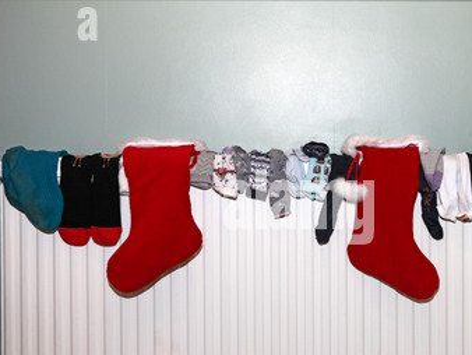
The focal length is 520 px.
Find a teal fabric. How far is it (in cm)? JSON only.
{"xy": [34, 185], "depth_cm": 124.1}
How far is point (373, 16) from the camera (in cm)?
135.6
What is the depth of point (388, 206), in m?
1.250
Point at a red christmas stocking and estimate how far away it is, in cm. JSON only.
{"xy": [390, 215], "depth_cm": 125.2}
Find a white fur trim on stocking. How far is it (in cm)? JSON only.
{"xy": [162, 143], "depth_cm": 128.2}
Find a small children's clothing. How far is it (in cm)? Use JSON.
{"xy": [333, 197], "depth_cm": 128.2}
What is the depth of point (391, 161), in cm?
125.1
